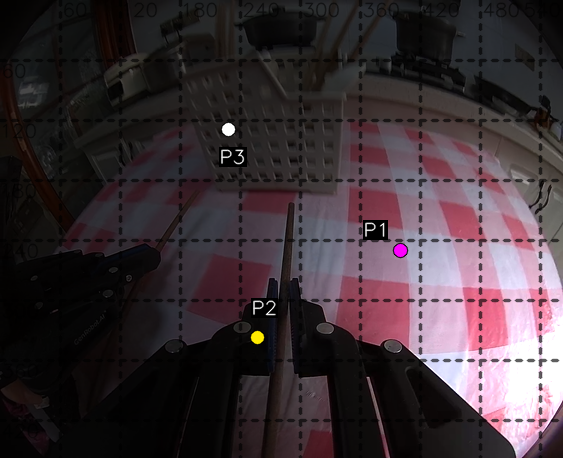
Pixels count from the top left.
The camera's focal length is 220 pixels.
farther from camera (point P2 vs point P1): point P1
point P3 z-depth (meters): 0.185
